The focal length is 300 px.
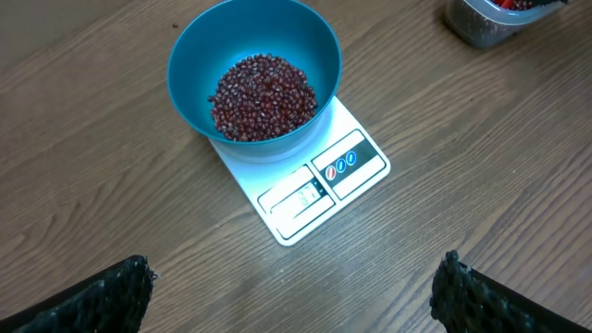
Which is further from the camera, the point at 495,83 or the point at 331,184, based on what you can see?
the point at 495,83

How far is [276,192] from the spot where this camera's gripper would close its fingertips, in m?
0.23

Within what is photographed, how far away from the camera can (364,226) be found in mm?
333

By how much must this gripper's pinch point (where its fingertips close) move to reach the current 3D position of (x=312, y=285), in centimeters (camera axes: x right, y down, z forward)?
(1.7, 9.1, 22.2)

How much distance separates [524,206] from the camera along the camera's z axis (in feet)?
1.08

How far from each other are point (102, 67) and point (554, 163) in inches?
23.47

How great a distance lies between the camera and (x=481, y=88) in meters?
0.38

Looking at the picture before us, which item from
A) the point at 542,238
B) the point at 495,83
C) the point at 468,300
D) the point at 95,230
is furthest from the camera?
the point at 495,83

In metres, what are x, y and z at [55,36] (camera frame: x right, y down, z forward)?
(-0.361, -0.196, 0.445)

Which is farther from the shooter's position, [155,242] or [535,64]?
[535,64]

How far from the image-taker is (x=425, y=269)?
31.6 centimetres

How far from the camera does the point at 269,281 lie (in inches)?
12.62

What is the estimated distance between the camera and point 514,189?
337 millimetres

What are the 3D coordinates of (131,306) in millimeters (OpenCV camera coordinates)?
(-48, 40, 86)

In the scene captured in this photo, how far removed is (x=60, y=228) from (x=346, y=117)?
0.36 m

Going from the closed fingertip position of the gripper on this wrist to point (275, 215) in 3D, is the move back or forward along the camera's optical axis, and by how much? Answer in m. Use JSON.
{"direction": "forward", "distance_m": 0.229}

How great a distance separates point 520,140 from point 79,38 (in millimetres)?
617

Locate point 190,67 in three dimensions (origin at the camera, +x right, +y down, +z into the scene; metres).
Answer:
(-0.113, -0.104, 0.314)

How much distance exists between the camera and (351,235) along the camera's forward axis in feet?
1.08

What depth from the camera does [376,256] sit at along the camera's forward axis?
12.70 inches

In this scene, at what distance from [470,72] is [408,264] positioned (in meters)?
0.26

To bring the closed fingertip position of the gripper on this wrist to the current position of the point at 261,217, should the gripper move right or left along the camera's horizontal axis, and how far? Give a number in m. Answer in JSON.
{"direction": "left", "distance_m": 0.040}

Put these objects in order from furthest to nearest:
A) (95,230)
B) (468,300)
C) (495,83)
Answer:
(495,83) > (95,230) > (468,300)

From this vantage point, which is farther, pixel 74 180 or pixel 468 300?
pixel 74 180

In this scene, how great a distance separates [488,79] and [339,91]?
19.1cm

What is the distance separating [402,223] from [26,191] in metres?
0.46

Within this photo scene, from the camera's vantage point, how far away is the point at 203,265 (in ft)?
1.08
